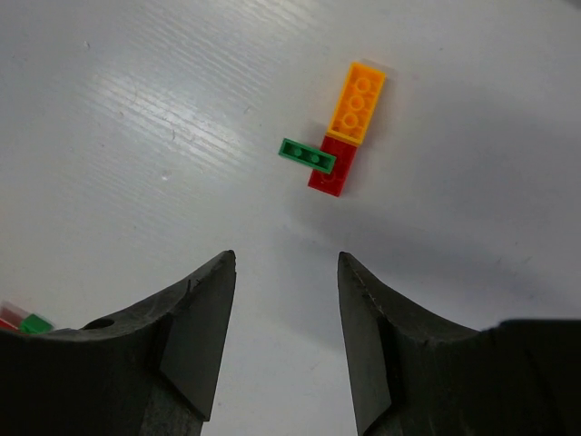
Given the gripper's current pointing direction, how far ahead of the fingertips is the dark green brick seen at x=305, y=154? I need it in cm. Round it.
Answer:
Roughly 4 cm.
